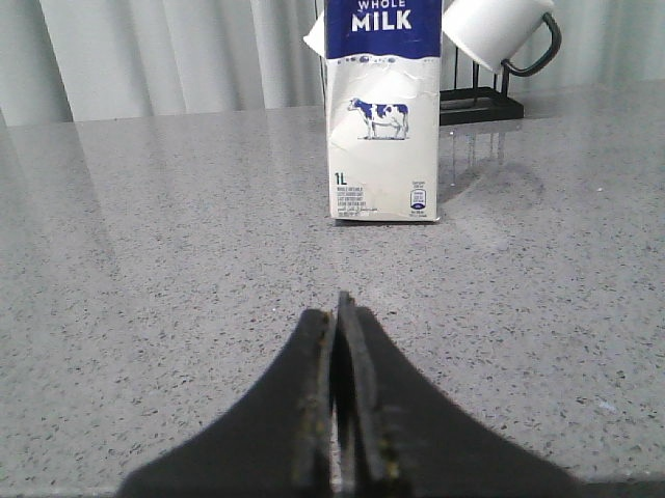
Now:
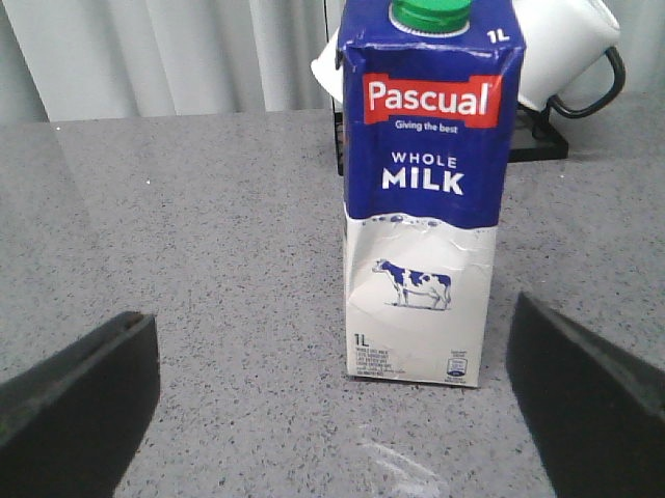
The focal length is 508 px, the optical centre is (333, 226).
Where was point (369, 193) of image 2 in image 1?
[342, 36]
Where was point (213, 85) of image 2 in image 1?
[220, 86]
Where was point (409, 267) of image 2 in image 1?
[376, 101]
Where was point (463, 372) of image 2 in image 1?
[424, 205]
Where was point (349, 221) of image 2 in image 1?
[328, 63]
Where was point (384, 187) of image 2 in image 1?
[354, 30]
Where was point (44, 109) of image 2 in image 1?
[70, 111]
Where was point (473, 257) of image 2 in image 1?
[423, 85]
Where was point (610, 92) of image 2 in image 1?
[547, 52]
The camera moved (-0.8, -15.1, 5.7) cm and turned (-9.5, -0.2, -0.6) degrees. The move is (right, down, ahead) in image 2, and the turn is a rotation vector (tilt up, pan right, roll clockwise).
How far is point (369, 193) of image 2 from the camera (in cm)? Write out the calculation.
Match in image 1: (342, 36)
Lens distortion: small
Without the rotation = (342, 36) rotated by (9.5, 0.2, 0.6) degrees = (347, -67)
Disparity in y = -67 - 193 = -260 px
Pixels from centre = -67 - 226 = -293 px
Depth = (focal length * move down - pixels from centre * move ahead) / disparity = (508 * (-15.1) - (-293) * 5.7) / (-260) = (-7670.8 - (-1670.1)) / (-260) = -6000.7 / (-260) = 23.1 cm
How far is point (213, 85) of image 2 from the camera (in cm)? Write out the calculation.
Match in image 1: (220, 86)
Lens distortion: small
Without the rotation = (220, 86) rotated by (9.5, 0.2, 0.6) degrees = (217, -11)
Disparity in y = -11 - 85 = -96 px
Pixels from centre = -11 - 226 = -237 px
Depth = (focal length * move down - pixels from centre * move ahead) / disparity = (508 * (-15.1) - (-237) * 5.7) / (-96) = (-7670.8 - (-1350.9)) / (-96) = -6319.9 / (-96) = 65.8 cm
